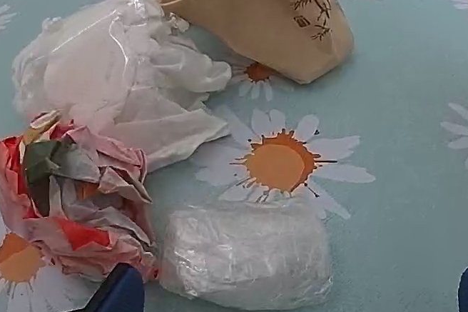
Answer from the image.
how long the white tissue wad at 247,253 is?
=> That's around 5.2 cm.
Find the depth of the white tissue wad at 247,253.
=> Roughly 12.9 cm.
Grasp planning: width of the white tissue wad at 247,253?
=> Around 3.4 cm across.
